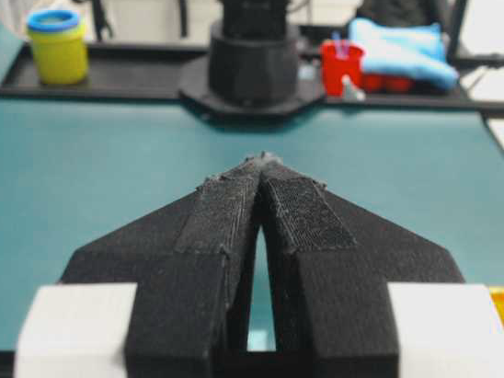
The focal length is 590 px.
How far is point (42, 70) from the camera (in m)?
0.90
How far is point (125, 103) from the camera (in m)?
0.86
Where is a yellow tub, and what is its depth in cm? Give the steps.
Position in the image: (57, 47)
Opposite edges: (31, 47), (85, 45)
Size in the image = √((85 − 31)² + (47 − 45)²) = 54 px
Actual size ≈ 8.1 cm
Distance = focal length × actual size ÷ size in the image = 590 × 8.1 ÷ 54 = 88.5 cm
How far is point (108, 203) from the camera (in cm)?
64.3
